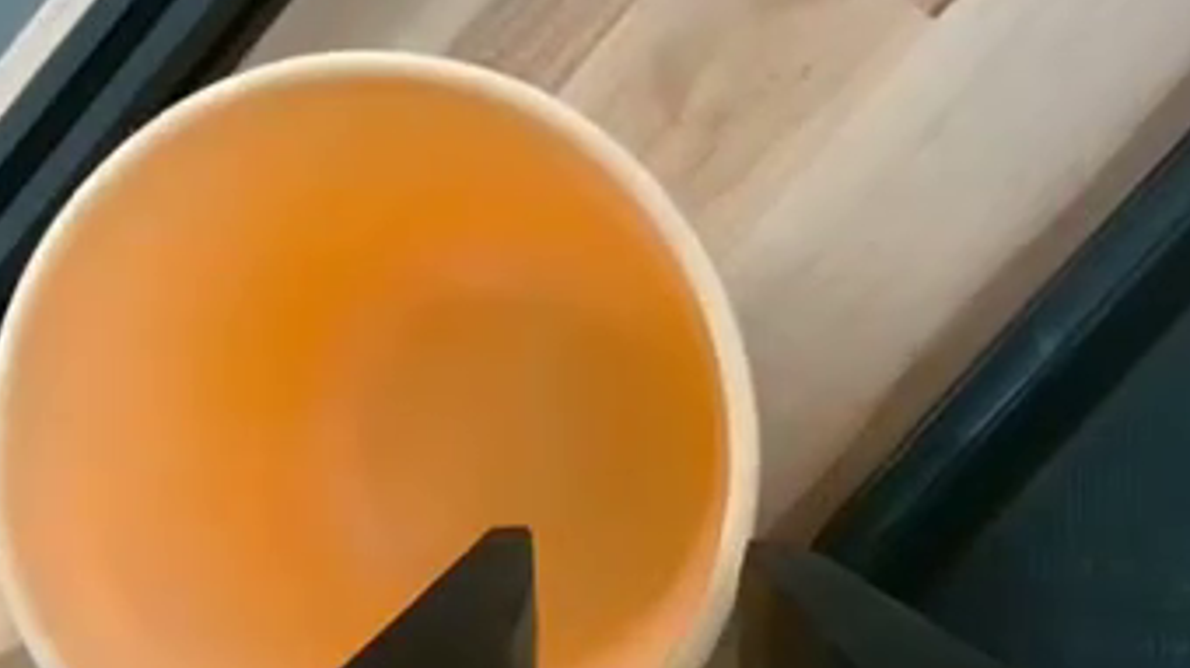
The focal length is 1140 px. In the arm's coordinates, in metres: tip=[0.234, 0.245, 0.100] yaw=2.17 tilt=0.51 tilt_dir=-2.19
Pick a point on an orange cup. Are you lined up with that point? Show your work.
Orange cup: pixel (369, 424)
Where the gripper would land: (703, 553)
Error right in the picture ≈ -0.052 m
Error up in the picture ≈ 0.022 m
Picture right, in the arm's axes = (cos(yaw), sin(yaw)) = (cos(2.17), sin(2.17)) = (-0.564, 0.826)
Picture up, in the arm's axes = (-sin(yaw), cos(yaw)) = (-0.826, -0.564)
Move = error right × picture right + error up × picture up = -0.052 × (-0.564, 0.826) + 0.022 × (-0.826, -0.564) = (0.011, -0.055) m
Target = tip + move = (0.234, 0.245) + (0.011, -0.055) = (0.245, 0.190) m
Length of the move = √(0.011² + (-0.055)²) = 0.056 m
Lined up (within 0.02 m)? 0.056 ≥ 0.02, so no
